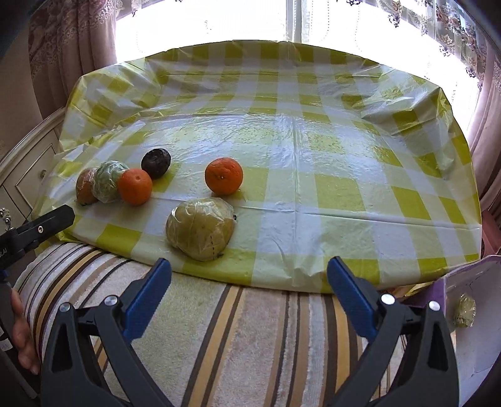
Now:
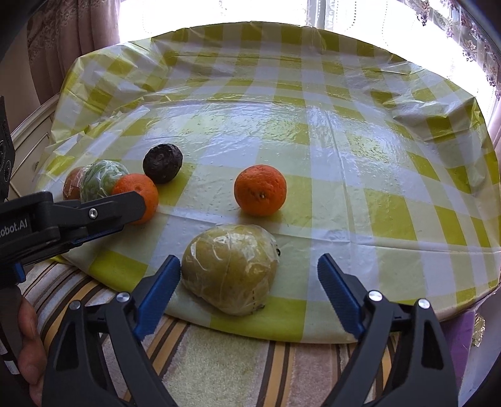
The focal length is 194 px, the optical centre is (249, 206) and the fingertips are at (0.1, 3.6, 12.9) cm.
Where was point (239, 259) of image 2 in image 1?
[201, 214]
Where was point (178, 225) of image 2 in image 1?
[166, 204]
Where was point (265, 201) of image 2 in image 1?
[223, 180]
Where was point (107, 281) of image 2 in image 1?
[109, 248]
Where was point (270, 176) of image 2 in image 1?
[227, 164]
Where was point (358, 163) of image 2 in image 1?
[313, 155]
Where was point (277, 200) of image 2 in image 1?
[233, 180]
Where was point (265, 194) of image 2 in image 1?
[224, 176]
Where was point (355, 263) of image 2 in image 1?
[299, 226]
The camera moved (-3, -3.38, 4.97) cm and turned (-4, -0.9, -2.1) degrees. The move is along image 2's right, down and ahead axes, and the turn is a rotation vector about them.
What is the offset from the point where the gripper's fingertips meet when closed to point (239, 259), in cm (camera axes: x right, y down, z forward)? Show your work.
In image 1: (201, 214)
Lens distortion: small
Without the rotation = (201, 214) rotated by (4, 0.9, 2.1) degrees = (204, 199)
Shift in y = 199 - 259 = -60 px
Pixels from centre = 199 - 206 = -7 px
Depth = (focal length * move down - pixels from centre * move ahead) / shift = (194 * (-3.38) - (-7) * 4.97) / (-60) = (-655.72 - (-34.79)) / (-60) = -620.93 / (-60) = 10.3 cm
Right of the camera = (x - centre x) * depth / focal length = (239 - 249) * 10.3 / 194 = -0.5 cm
Down from the camera = (y - centre y) * depth / focal length = (259 - 206) * 10.3 / 194 = 2.8 cm
From the fingertips = (right, down, depth) - fingertips = (-0.5, 2.8, 10.3) - (0.1, 3.6, 12.9) = (-0.6, -0.8, -2.6) cm
If I closed now, would that point be between the fingertips? maybe
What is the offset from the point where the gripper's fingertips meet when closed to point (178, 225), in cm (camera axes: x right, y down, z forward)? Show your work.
In image 1: (166, 204)
Lens distortion: small
Without the rotation = (166, 204) rotated by (4, 0.9, 2.1) degrees = (170, 188)
Shift in y = 188 - 225 = -37 px
Pixels from centre = 188 - 206 = -18 px
Depth = (focal length * move down - pixels from centre * move ahead) / shift = (194 * (-3.38) - (-18) * 4.97) / (-37) = (-655.72 - (-89.46)) / (-37) = -566.26 / (-37) = 15.3 cm
Right of the camera ~ -5.9 cm
Down from the camera ~ 1.6 cm
From the fingertips = (right, down, depth) - fingertips = (-5.9, 1.6, 15.3) - (0.1, 3.6, 12.9) = (-6.0, -2.0, 2.4) cm
If I closed now, would that point be between the fingertips? no
